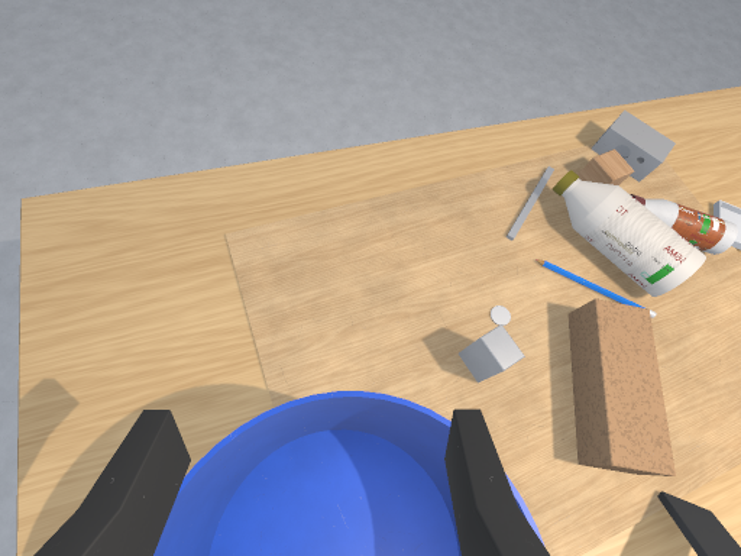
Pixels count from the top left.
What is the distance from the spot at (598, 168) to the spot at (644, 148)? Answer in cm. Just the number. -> 8
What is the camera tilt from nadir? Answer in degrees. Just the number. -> 25
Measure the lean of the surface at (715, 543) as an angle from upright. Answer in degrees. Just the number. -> 43
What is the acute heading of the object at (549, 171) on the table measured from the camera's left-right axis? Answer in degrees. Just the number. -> 56
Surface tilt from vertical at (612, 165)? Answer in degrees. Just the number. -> 89
